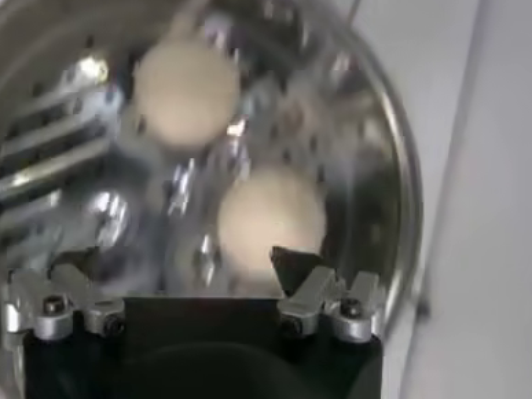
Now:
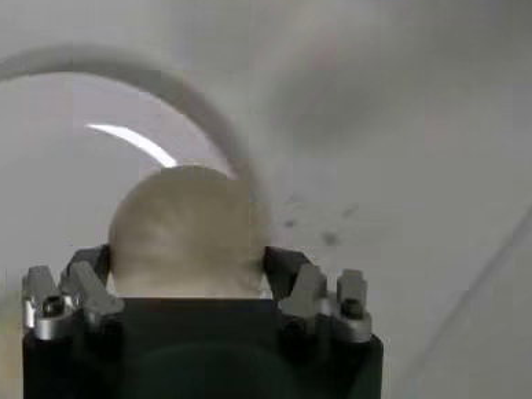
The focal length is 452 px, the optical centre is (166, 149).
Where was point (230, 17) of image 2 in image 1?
out of view
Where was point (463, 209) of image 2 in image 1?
out of view
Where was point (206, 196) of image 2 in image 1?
out of view
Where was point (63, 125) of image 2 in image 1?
out of view
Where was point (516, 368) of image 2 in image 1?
out of view
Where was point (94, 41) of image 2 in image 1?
out of view
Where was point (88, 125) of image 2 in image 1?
out of view
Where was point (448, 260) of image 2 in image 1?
out of view
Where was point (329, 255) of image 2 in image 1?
out of view
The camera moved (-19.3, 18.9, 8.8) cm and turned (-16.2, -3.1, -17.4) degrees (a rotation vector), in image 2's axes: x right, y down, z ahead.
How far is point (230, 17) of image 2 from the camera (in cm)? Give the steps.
Match in image 1: out of view, so can't triangulate
Depth by eye ~ 38.6 cm
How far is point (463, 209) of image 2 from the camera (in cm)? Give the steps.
Match in image 1: out of view, so can't triangulate
Depth by eye ~ 42.9 cm
